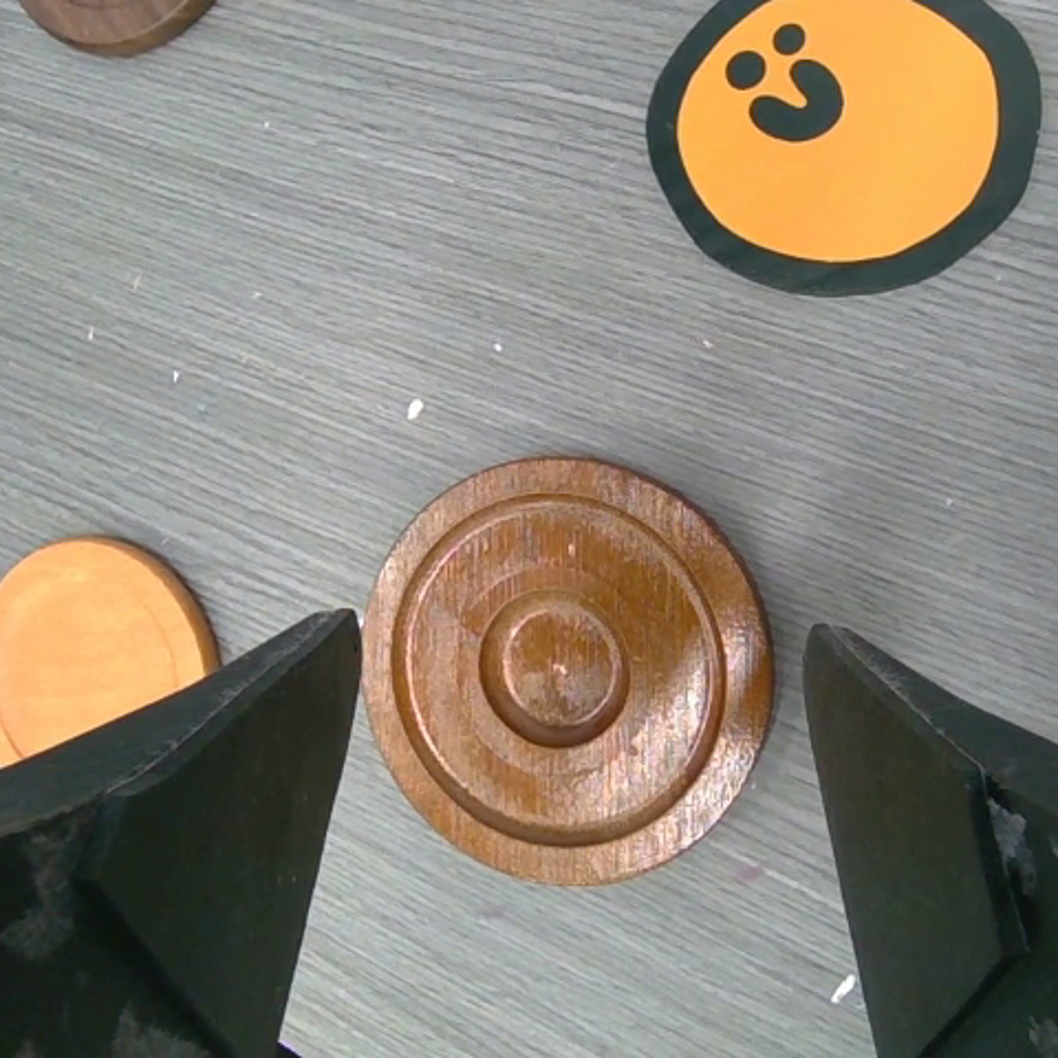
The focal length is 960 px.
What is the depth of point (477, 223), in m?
0.26
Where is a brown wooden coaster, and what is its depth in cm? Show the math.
Location: (569, 660)
Opposite edges: (568, 459), (568, 882)
Size in the image = 882 - 459 = 423 px
Real size ≈ 10.8 cm
Depth = focal length · real size / size in the image = 960 · 10.8 / 423 = 24.5 cm
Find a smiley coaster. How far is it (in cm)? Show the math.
Location: (843, 126)
Opposite edges: (649, 147), (1034, 147)
Size in the image = 1034 - 649 = 385 px
Real size ≈ 9.1 cm
Depth = focal length · real size / size in the image = 960 · 9.1 / 385 = 22.7 cm
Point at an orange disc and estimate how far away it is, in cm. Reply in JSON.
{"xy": [95, 640], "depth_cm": 28.8}
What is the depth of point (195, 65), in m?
0.28
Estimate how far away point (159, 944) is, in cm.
8.4
